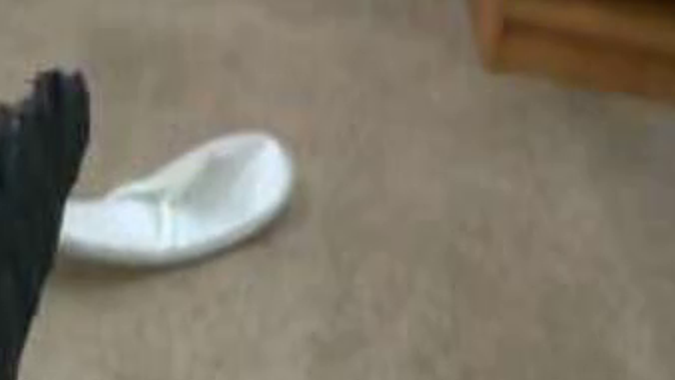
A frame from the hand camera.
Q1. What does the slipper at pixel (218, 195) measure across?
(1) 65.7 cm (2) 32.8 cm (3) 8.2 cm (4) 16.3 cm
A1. (3) 8.2 cm

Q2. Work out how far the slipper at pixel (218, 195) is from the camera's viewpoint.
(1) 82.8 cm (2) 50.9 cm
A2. (1) 82.8 cm

